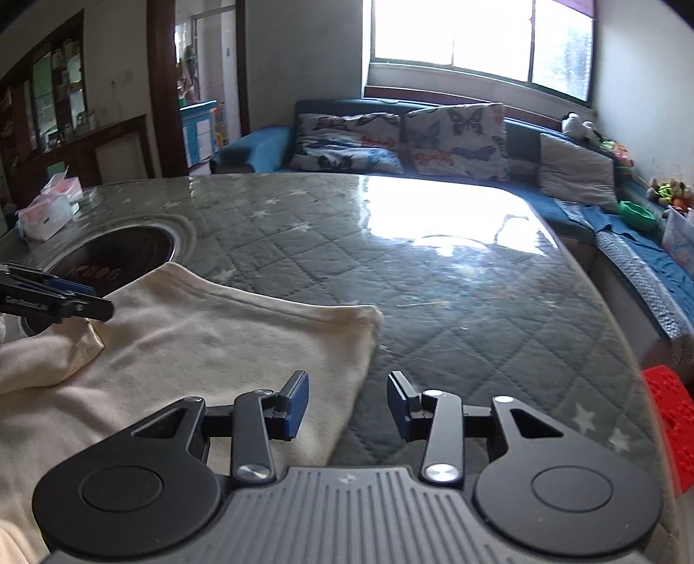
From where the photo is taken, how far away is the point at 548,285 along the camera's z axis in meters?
0.298

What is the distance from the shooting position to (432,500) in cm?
4.9

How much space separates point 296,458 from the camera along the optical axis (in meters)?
0.137

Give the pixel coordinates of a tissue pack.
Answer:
(48, 208)

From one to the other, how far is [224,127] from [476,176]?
362.8cm

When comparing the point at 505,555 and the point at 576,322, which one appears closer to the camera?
the point at 505,555

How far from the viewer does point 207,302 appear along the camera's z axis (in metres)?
0.248

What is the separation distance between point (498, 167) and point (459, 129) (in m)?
0.326

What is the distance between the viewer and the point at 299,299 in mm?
273

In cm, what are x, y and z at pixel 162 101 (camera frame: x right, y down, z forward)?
(-149.5, -160.5, 192.0)

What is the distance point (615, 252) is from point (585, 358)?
139.3 centimetres

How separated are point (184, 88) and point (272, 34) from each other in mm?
2201

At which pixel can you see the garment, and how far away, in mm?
(208, 347), 211 mm

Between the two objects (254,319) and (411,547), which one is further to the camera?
(254,319)

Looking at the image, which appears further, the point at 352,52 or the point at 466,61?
the point at 466,61

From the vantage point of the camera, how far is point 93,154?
1.863 metres

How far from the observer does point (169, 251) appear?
34.9cm

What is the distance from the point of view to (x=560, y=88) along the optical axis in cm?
196.9

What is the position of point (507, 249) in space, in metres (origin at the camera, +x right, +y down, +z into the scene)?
(0.194, -0.062, 0.355)
